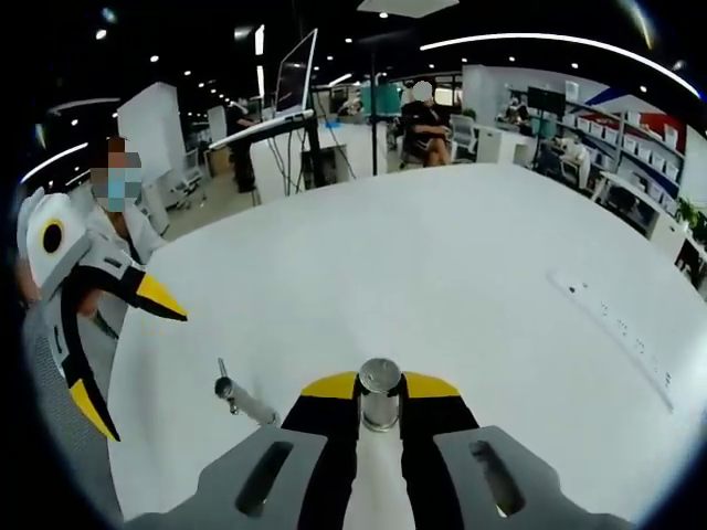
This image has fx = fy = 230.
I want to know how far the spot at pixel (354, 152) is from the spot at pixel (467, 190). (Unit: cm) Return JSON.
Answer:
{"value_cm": 164.4}
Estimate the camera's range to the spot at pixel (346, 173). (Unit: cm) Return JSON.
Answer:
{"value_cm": 197.5}
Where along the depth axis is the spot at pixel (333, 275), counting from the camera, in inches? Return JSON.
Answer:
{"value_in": 10.2}
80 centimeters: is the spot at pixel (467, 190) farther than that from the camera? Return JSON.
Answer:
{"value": false}
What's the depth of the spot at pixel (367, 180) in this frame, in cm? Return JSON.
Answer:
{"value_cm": 51.9}
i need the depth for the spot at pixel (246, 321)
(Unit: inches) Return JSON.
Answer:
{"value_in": 8.3}
